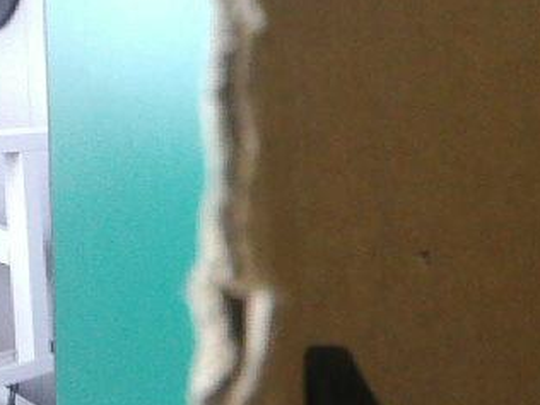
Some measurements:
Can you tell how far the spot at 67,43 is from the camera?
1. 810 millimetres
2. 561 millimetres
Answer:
2. 561 millimetres
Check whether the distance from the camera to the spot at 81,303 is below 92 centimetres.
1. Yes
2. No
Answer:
1. Yes
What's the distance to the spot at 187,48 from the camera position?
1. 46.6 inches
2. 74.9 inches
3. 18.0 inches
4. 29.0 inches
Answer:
3. 18.0 inches
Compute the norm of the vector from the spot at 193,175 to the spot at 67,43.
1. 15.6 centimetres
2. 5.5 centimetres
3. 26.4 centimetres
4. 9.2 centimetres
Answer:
1. 15.6 centimetres
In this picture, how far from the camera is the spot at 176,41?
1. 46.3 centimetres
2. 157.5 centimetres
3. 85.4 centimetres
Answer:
1. 46.3 centimetres
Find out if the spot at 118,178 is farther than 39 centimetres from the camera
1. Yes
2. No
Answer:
1. Yes
